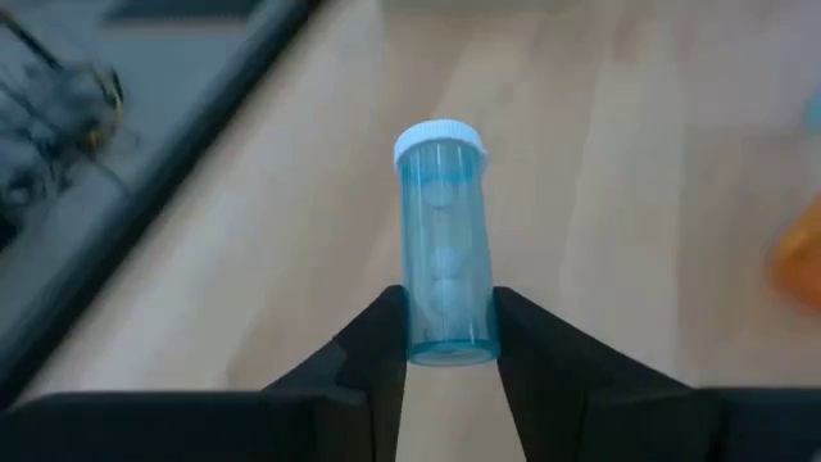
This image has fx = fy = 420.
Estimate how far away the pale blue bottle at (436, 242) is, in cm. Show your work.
Physical size ≈ 2.1 cm
Endpoints: (402, 245), (486, 240)
Size in pixels = √((486 − 402)² + (245 − 240)²) = 84 px
Distance = focal length × physical size ÷ size in pixels = 420 × 2.1 ÷ 84 = 10.5 cm
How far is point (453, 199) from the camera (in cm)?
10.5
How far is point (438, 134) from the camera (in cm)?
11.1
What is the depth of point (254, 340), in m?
0.211
